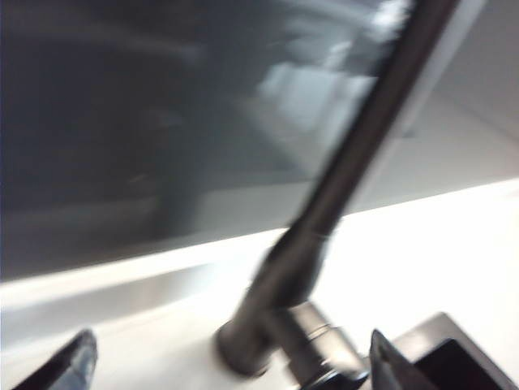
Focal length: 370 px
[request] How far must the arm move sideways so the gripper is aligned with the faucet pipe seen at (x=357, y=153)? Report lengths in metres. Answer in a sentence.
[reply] The lateral shift required before the jaws line up with the faucet pipe seen at (x=357, y=153) is 0.051 metres right.
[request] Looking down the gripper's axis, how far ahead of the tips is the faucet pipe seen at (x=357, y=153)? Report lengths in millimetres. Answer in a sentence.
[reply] Measured along the approach axis, the fingertips are short of the faucet pipe seen at (x=357, y=153) by 98 millimetres.
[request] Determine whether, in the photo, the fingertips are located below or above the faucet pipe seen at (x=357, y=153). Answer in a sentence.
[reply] The fingertips appear below the faucet pipe seen at (x=357, y=153) in the photo.
